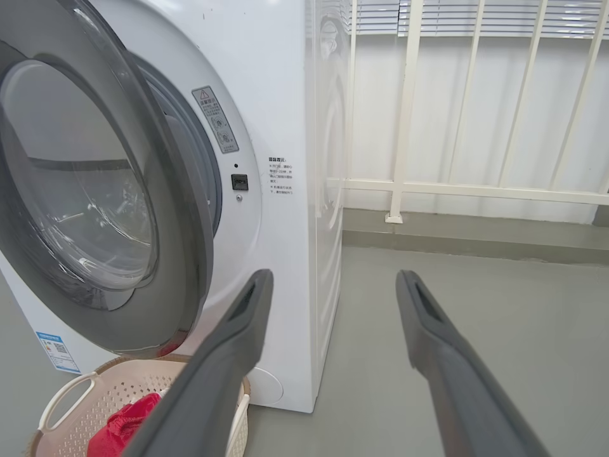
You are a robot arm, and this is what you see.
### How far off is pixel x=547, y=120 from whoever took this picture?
115.5 centimeters

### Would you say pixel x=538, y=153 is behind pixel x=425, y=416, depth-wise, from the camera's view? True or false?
true

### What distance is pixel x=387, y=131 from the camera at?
133.3 centimeters

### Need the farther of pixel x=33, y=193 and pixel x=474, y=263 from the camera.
pixel x=474, y=263

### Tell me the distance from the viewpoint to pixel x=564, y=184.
119.1 centimeters

